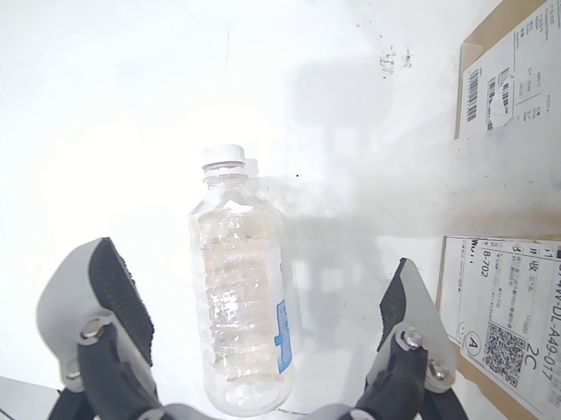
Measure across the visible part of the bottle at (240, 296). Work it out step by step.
True span ≈ 17.7 cm
Edges: (227, 145), (251, 415)
Apparent span = √((251 − 227)² + (415 − 145)²) = 271 px
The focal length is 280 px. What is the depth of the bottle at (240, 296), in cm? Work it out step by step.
Depth = focal length × true span / apparent span = 280 × 17.7 / 271 = 18.3 cm
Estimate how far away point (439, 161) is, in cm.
20.4
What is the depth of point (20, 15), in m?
0.22
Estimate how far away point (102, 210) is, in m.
0.24
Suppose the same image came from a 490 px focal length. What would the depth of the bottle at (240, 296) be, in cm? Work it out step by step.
Depth = focal length × true span / apparent span = 490 × 17.7 / 271 = 32.0 cm
